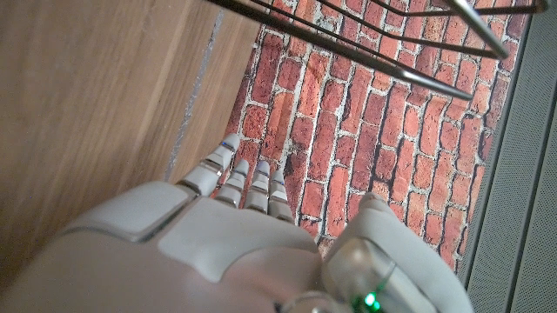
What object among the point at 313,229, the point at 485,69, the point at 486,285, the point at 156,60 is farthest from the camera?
the point at 486,285

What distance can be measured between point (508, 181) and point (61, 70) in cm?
174.5

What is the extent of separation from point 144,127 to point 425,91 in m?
0.757

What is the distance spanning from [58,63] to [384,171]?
26.16 inches

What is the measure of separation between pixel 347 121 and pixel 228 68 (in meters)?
0.373

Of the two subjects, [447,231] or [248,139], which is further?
[447,231]

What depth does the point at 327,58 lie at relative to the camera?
1.879 feet

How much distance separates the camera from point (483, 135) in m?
0.641

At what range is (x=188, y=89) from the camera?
0.807 ft

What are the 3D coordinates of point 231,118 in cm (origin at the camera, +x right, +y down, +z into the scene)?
(-13.8, -11.4, 53.4)

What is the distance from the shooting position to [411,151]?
2.021ft

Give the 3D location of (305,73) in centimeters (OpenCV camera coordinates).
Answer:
(7.0, -24.4, 56.8)

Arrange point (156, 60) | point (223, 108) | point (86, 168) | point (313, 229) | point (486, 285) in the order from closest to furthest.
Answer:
point (86, 168) → point (156, 60) → point (223, 108) → point (313, 229) → point (486, 285)

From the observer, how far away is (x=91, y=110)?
125 millimetres

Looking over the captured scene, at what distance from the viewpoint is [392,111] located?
2.001 feet

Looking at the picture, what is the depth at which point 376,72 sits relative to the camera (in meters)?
0.596

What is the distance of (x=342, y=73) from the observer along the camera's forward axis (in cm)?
58.0

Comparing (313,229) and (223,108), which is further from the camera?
(313,229)

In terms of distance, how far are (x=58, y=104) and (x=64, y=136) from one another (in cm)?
1.9

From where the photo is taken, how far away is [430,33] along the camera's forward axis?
0.620 m

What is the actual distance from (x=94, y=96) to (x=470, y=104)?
910 mm

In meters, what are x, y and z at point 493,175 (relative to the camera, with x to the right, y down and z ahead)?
(1.280, 0.067, 1.168)
